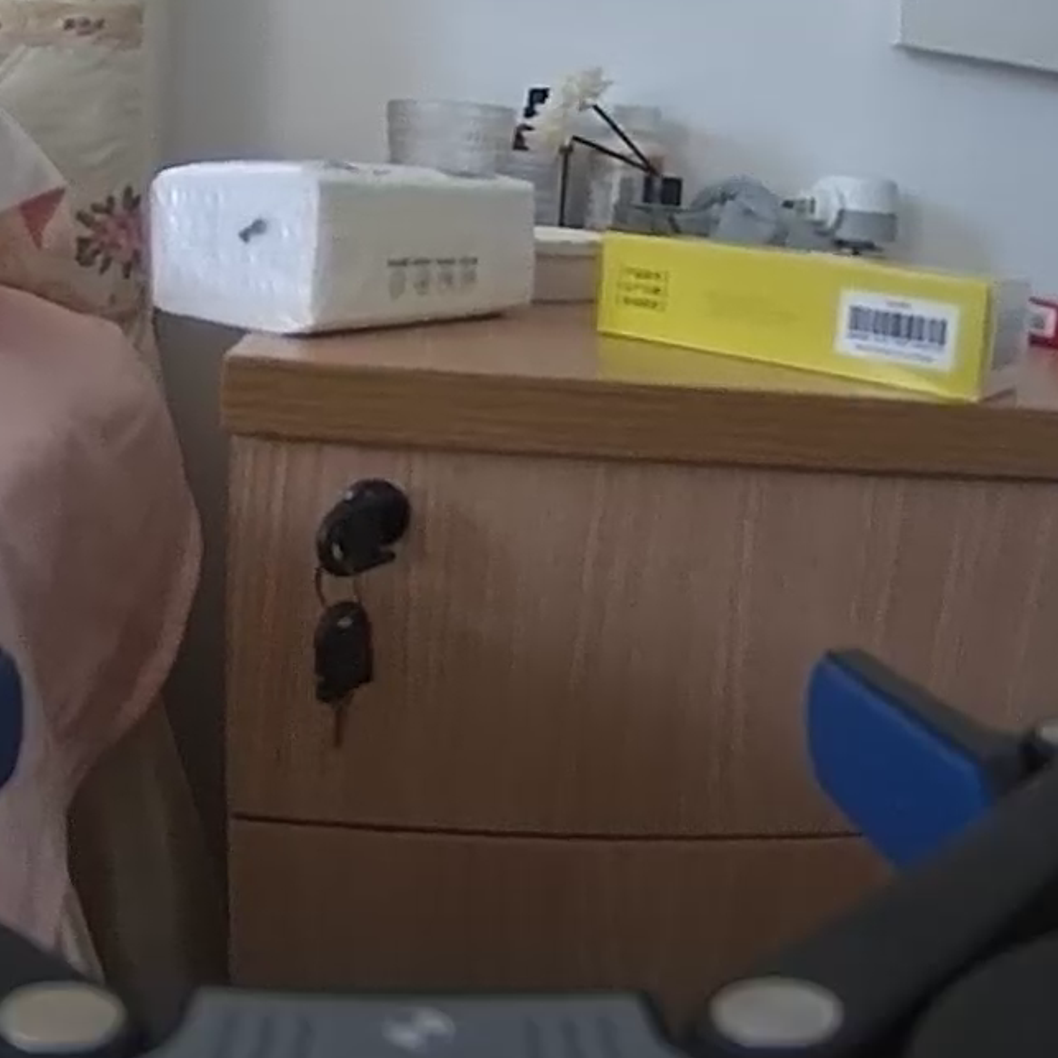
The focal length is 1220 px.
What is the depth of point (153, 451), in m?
0.59
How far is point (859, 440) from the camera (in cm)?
37.7
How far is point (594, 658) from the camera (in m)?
0.40
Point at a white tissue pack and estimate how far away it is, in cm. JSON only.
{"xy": [277, 249], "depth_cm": 41.7}
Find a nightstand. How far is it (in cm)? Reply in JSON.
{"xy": [570, 784], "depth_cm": 41.0}
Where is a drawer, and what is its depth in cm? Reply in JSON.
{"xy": [598, 642], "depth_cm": 40.0}
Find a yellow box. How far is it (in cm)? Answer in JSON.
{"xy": [917, 329], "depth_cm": 38.6}
